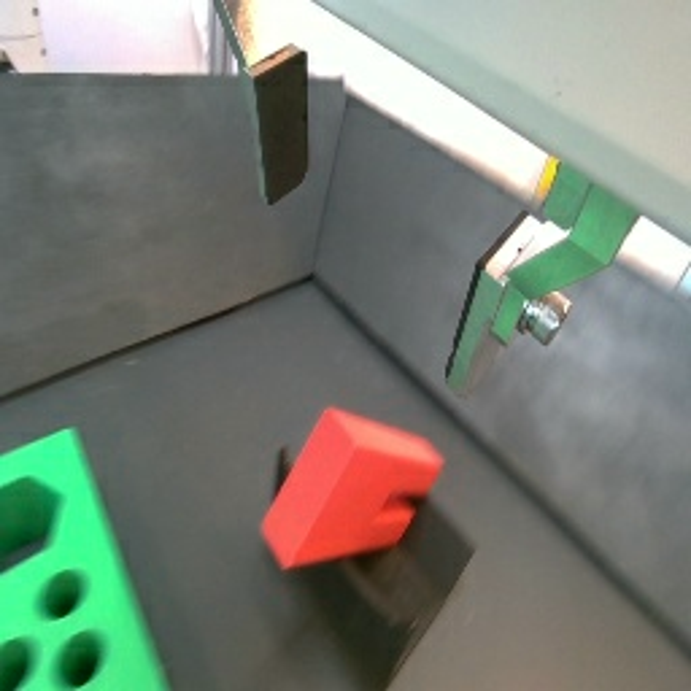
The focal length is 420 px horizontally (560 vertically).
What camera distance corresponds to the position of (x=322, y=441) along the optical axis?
220 mm

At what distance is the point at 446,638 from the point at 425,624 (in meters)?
0.020

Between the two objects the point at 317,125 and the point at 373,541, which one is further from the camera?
the point at 317,125

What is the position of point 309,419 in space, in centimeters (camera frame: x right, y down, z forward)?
(-2.8, 5.3, 42.0)

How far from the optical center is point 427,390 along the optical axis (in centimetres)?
47.7

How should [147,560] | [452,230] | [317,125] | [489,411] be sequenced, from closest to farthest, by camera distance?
1. [147,560]
2. [489,411]
3. [452,230]
4. [317,125]

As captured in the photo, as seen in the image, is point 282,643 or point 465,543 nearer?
point 282,643

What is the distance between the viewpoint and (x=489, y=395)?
0.447m

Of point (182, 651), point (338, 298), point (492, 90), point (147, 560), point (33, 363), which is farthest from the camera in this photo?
point (338, 298)

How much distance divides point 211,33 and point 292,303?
0.659 meters

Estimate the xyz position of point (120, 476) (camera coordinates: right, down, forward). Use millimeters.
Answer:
(-176, 78, 340)

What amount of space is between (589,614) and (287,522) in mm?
284

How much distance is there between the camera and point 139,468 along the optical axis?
348 millimetres

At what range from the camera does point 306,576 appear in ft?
1.004

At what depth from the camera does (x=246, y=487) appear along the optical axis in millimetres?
358

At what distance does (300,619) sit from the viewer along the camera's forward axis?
0.299 metres

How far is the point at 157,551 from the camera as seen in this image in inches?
12.13

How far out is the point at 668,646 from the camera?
344mm

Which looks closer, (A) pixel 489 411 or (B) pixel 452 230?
(A) pixel 489 411

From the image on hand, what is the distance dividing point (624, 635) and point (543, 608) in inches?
2.67

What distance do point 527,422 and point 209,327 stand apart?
0.349 metres

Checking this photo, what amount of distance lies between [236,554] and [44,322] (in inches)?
9.37

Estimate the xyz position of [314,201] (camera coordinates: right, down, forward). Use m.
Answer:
(-0.032, -0.152, 0.582)
